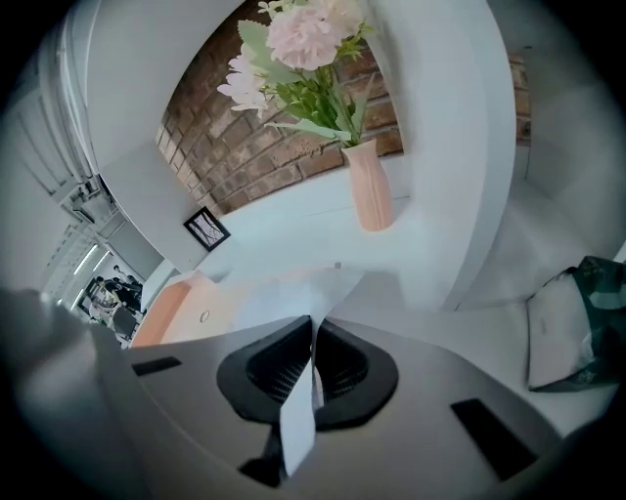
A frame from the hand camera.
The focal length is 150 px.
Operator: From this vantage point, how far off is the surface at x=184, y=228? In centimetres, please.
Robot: 45.3 centimetres.
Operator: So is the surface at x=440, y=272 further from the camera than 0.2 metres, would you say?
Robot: Nope.
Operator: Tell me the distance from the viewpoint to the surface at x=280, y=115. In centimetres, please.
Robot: 27.2 centimetres.
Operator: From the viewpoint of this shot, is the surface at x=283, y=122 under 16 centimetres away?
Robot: Nope.
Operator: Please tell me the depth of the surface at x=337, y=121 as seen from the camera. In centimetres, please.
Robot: 12.2 centimetres.
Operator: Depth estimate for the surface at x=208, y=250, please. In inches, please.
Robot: 20.8 inches.
